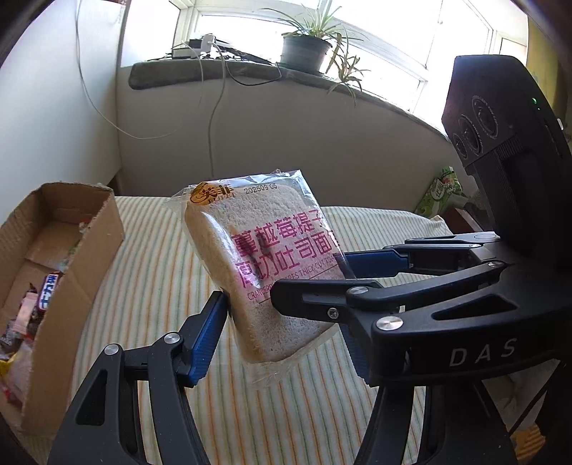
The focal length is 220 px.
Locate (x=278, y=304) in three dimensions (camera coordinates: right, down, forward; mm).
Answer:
(-2, 32, 102)

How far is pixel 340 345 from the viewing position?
7.35 inches

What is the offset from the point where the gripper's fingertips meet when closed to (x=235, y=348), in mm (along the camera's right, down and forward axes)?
(-39, 58, 36)

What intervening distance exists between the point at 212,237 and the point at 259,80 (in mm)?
513

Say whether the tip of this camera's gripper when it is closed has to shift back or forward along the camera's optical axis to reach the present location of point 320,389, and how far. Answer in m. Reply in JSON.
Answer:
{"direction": "forward", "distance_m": 0.022}

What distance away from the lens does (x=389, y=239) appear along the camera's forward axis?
31.9cm

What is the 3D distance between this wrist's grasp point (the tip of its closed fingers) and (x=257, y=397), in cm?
9.3

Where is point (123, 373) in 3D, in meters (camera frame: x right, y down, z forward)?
(-0.056, 0.048, 0.051)

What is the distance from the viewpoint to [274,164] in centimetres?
61.7

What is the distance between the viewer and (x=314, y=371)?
0.164 meters

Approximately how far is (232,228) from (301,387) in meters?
0.140

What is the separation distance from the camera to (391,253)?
0.125m

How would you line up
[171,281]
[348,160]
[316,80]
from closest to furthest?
[171,281] → [316,80] → [348,160]

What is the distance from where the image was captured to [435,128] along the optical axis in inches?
23.52

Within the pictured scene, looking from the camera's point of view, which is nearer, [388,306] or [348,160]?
[388,306]

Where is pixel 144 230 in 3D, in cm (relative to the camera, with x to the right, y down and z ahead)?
(-16.7, -0.9, 22.9)

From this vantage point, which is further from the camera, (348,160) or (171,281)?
(348,160)

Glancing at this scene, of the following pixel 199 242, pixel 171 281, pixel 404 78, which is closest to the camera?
pixel 199 242

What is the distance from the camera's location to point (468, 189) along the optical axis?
0.815 m

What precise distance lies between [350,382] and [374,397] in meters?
0.030

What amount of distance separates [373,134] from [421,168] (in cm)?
29.7

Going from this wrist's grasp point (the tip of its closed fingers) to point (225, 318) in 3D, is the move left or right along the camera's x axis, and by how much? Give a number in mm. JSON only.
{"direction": "left", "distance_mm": 29}

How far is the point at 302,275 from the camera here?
0.400ft

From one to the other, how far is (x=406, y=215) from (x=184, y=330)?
0.422 meters

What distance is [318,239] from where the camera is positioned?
0.137 meters

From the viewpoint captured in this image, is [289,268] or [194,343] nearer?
[194,343]

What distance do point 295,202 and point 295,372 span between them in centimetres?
13.9
